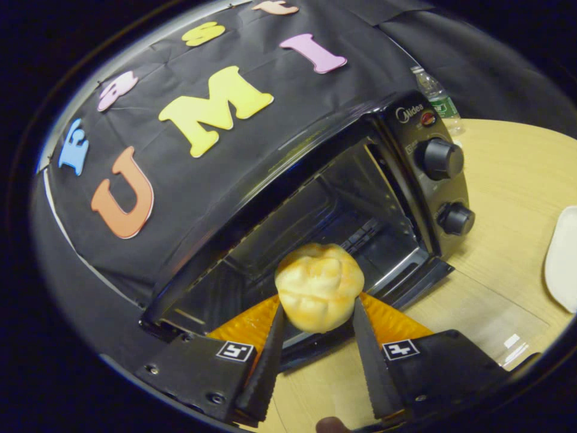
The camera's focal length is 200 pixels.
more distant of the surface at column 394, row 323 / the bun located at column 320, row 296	the bun located at column 320, row 296
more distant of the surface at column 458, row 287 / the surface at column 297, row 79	the surface at column 297, row 79
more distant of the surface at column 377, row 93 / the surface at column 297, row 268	the surface at column 377, row 93
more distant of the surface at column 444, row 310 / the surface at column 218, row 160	the surface at column 218, row 160
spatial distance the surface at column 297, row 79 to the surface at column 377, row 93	32.5 centimetres
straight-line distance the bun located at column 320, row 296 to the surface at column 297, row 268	2.6 centimetres
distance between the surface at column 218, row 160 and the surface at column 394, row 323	66.7 centimetres
